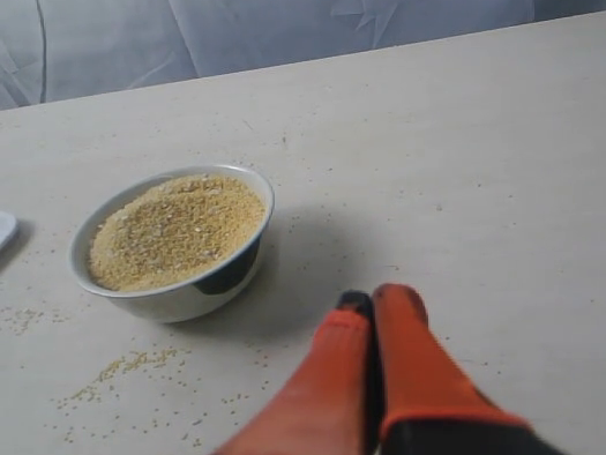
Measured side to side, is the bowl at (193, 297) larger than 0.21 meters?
No.
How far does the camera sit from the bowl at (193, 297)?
31.8 centimeters.
